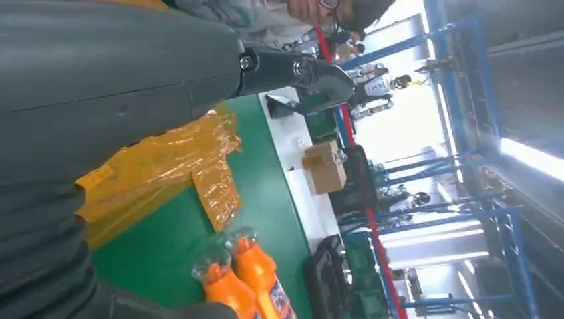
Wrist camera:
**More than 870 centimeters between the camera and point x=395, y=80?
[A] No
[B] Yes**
A

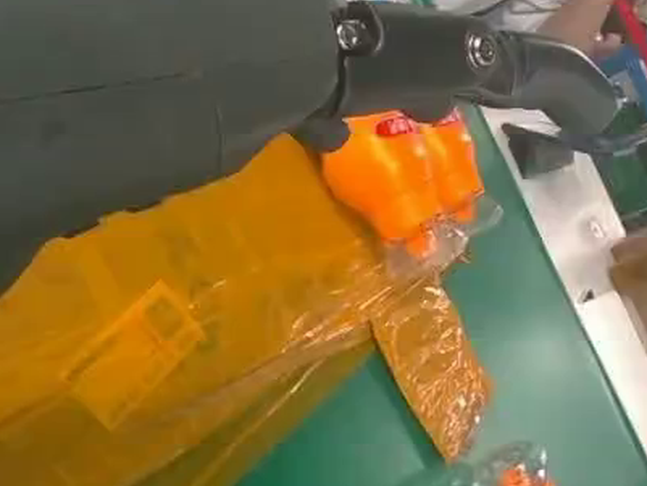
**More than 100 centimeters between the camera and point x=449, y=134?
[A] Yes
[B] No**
B

